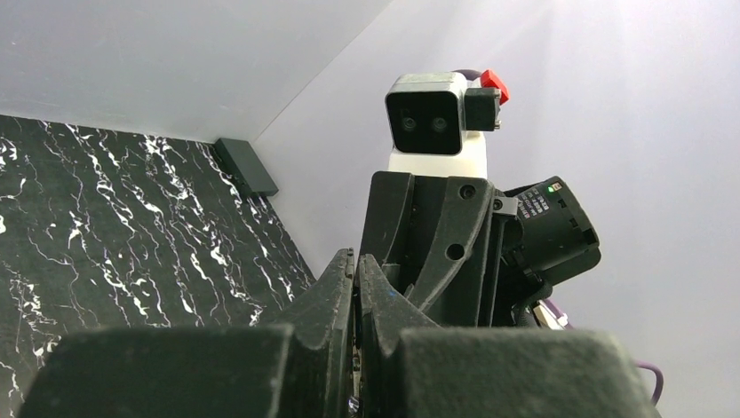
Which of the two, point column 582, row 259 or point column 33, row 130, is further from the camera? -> point column 33, row 130
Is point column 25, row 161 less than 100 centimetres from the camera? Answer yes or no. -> yes
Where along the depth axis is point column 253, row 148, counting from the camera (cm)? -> about 101 centimetres
